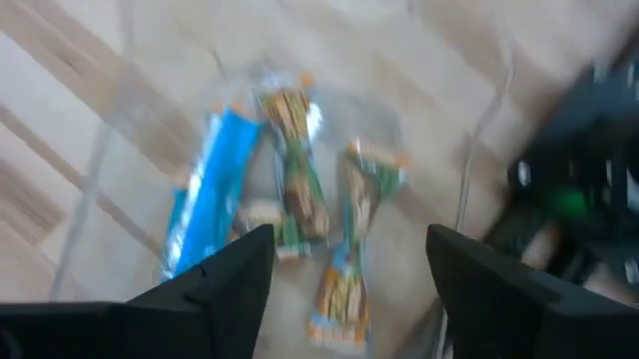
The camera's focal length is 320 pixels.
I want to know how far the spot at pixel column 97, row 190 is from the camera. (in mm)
218 mm
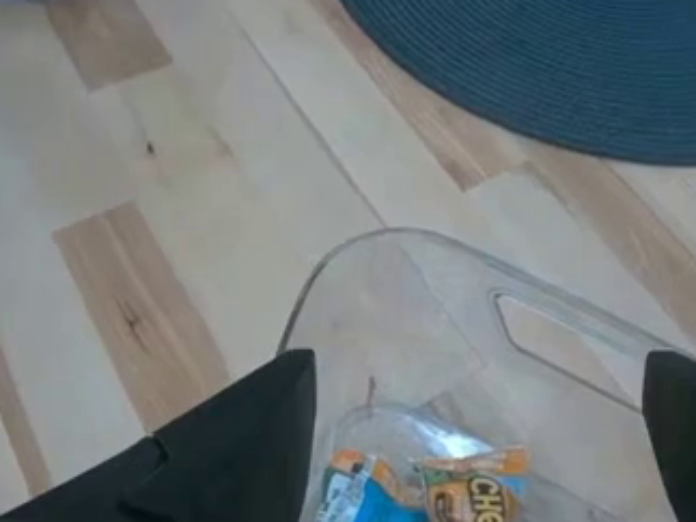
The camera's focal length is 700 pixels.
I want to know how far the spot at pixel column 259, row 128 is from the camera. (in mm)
366 mm
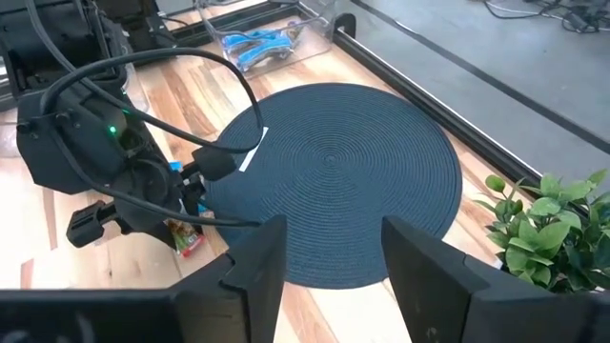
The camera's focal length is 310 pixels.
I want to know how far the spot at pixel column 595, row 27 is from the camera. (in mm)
2218 mm
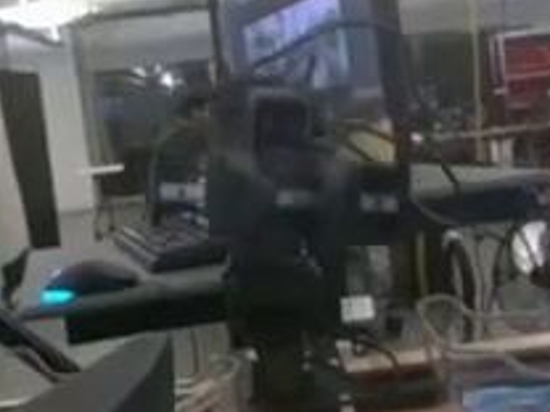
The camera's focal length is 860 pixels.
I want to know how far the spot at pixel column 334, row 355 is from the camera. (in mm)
816 mm
